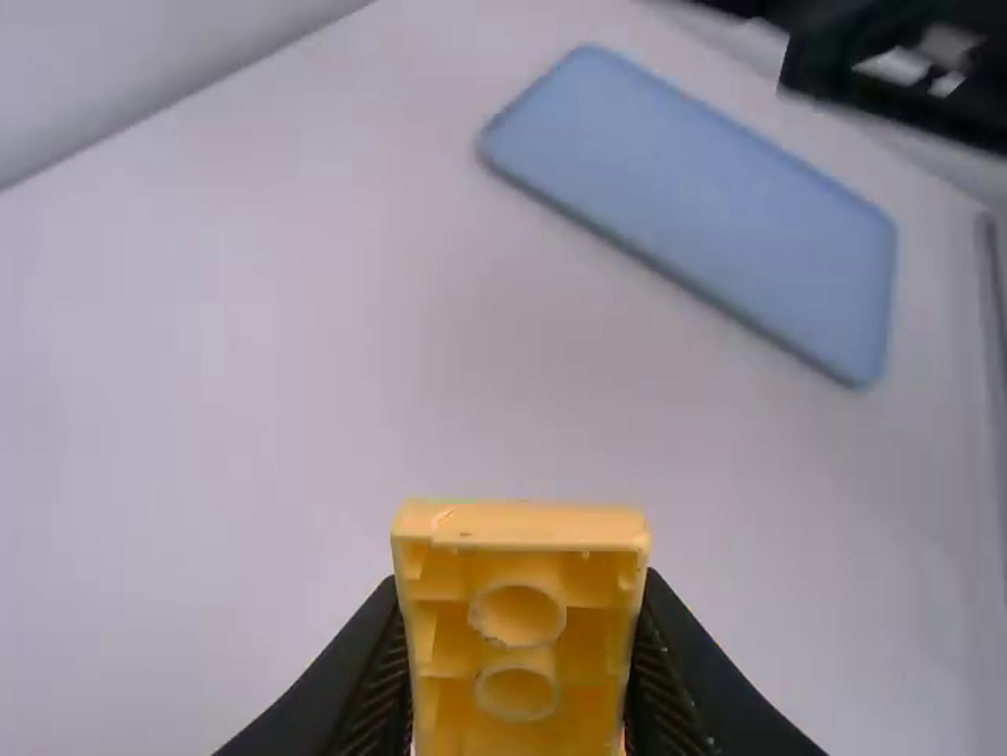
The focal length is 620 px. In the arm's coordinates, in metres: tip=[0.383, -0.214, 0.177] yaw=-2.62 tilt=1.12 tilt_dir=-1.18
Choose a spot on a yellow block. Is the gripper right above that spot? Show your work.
Yellow block: pixel (520, 630)
Where the gripper would land: (520, 607)
Offset right in the image ≈ -0.003 m
Offset up in the image ≈ -0.007 m
Image right, in the arm's axes = (cos(yaw), sin(yaw)) = (cos(-2.62), sin(-2.62)) = (-0.867, -0.498)
Image up, in the arm's axes = (-sin(yaw), cos(yaw)) = (0.498, -0.867)
Move = offset right · image right + offset up · image up = -0.003 · (-0.867, -0.498) + (-0.007) · (0.498, -0.867) = (-0.001, 0.008) m
New position = tip + move = (0.383, -0.214) + (-0.001, 0.008) = (0.382, -0.206) m
Length of the move = √((-0.001)² + 0.008²) = 0.008 m
Lined up (within 0.02 m)? 0.008 < 0.02, so yes
